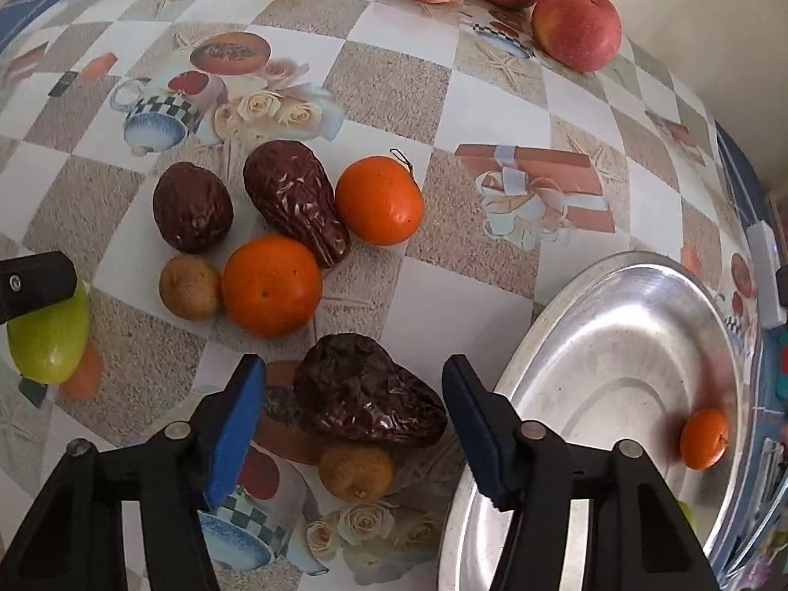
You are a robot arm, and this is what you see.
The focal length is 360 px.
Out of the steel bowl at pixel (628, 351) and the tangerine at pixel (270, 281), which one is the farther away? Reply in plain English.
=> That would be the steel bowl.
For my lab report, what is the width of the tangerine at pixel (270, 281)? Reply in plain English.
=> Somewhere near 1.3 inches.
